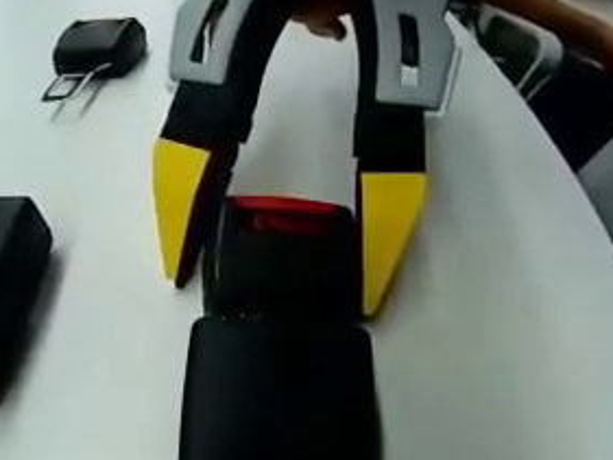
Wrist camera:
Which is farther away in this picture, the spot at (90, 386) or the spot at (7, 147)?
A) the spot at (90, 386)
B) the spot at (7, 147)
B) the spot at (7, 147)
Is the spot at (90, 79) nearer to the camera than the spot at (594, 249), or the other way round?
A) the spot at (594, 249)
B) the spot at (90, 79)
A) the spot at (594, 249)
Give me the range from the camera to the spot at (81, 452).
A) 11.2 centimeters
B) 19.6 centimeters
A) 11.2 centimeters
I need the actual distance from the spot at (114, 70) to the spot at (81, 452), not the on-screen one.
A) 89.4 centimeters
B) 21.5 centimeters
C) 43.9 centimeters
B) 21.5 centimeters
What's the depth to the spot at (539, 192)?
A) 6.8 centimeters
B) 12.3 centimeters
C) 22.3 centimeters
C) 22.3 centimeters
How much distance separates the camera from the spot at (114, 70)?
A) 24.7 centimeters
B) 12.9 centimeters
A) 24.7 centimeters
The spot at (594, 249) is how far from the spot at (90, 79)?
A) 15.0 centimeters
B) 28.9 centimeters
B) 28.9 centimeters
